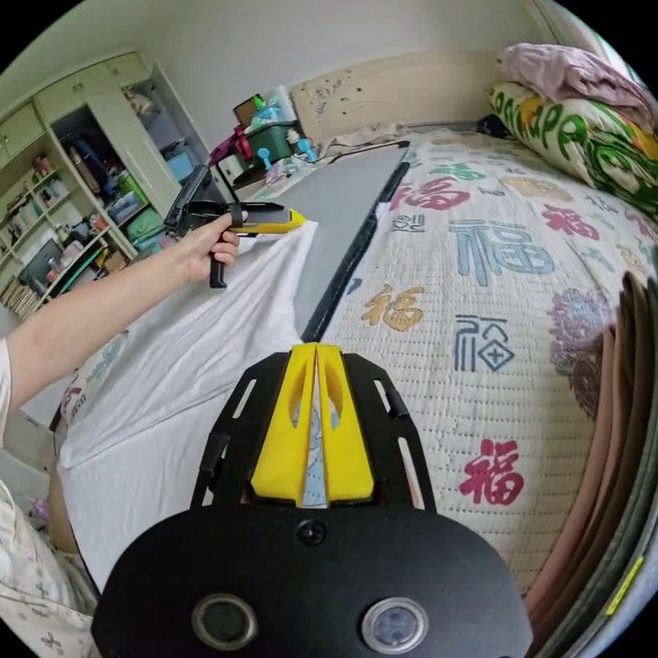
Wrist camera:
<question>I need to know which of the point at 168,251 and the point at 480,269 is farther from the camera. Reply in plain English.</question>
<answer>I'd go with the point at 168,251.</answer>
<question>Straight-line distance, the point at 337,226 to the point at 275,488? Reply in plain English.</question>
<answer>approx 0.447 meters</answer>
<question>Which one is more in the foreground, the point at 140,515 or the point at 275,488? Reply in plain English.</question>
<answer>Pretty sure it's the point at 275,488.</answer>
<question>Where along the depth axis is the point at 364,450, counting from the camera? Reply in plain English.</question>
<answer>It's roughly 0.067 meters from the lens.</answer>
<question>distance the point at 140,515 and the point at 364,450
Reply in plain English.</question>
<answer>Estimated: 0.298 meters.</answer>
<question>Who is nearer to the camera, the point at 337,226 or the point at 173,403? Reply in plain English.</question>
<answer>The closer one is the point at 173,403.</answer>
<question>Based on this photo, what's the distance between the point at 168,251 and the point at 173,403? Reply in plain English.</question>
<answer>Around 0.229 meters, point to point.</answer>
